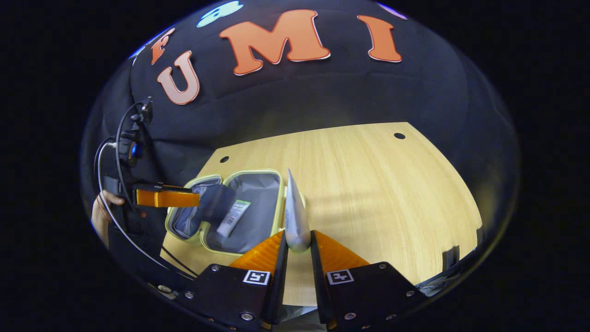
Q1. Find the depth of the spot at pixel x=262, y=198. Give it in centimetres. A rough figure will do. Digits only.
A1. 45

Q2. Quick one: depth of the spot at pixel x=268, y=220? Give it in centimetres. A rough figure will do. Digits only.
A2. 38

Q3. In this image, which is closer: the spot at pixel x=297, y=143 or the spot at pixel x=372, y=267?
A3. spot at pixel x=372, y=267

